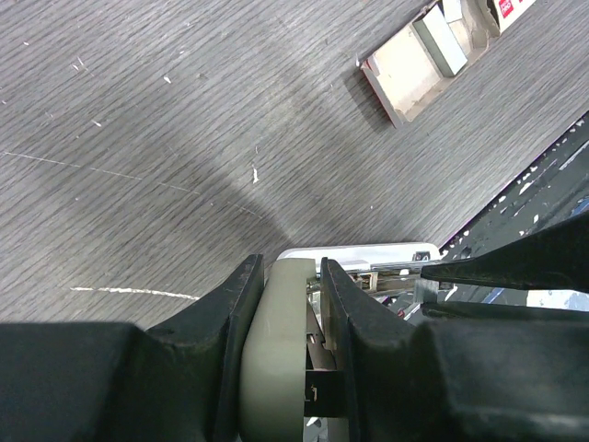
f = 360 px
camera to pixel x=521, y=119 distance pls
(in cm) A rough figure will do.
24 centimetres.

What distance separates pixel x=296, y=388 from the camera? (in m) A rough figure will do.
0.07 metres.

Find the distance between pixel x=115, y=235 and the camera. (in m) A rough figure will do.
0.16 metres.

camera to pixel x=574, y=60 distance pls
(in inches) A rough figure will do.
10 inches.

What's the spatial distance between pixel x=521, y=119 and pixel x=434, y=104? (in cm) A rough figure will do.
7 centimetres.

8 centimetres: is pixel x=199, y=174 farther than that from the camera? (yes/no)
Yes.

